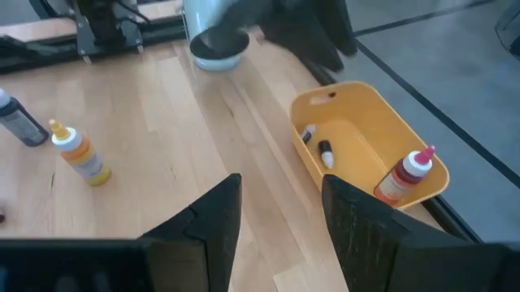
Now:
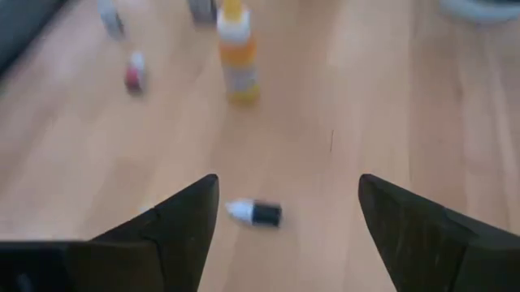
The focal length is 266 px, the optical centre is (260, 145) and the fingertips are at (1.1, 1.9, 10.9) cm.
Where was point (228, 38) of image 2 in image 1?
[68, 149]
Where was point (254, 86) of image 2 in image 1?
[104, 167]
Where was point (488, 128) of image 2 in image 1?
[251, 121]
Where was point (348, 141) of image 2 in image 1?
[182, 167]
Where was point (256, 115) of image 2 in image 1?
[116, 184]
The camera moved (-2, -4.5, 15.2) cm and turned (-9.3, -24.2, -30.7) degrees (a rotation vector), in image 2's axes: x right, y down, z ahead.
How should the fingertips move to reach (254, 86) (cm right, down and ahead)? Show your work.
Match in image 1: (104, 167)
Lens distortion: small
Corrected for the turn = (104, 167) rotated by (9.3, 24.2, 30.7) degrees = (245, 79)
Shift in x = 245 − 254 = -9 px, too small to triangulate
Depth by eye ≈ 27.3 cm
Right of the camera = (x − centre x) × depth ÷ focal length = (254 − 260) × 27.3 ÷ 266 = -0.6 cm
Down from the camera = (y − centre y) × depth ÷ focal length = (86 − 145) × 27.3 ÷ 266 = -6.1 cm
Offset = (right, down, depth) − fingertips = (-0.6, -6.1, 27.3) − (1.1, 1.9, 10.9) = (-1.7, -8.0, 16.4) cm
If I closed now, would that point be between the fingertips? no
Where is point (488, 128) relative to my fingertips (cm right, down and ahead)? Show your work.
Match in image 1: (251, 121)
Lens distortion: small
Corrected for the turn = (251, 121) rotated by (9.3, 24.2, 30.7) degrees = (393, 105)
Shift in x = 393 − 488 = -95 px
Pixels from centre = 393 − 260 = 133 px
Depth = (focal length × move right − pixels from centre × move ahead) ÷ shift = (266 × (-2) − 133 × 15.2) ÷ (-95) = (-532 − 2021.6) ÷ (-95) = -2553.6 ÷ (-95) = 26.9 cm
Right of the camera ≈ 23.5 cm
Down from the camera ≈ -1.7 cm
Offset = (right, down, depth) − fingertips = (23.5, -1.7, 26.9) − (1.1, 1.9, 10.9) = (22.4, -3.6, 16.0) cm
If I closed now, would that point be between the fingertips? no
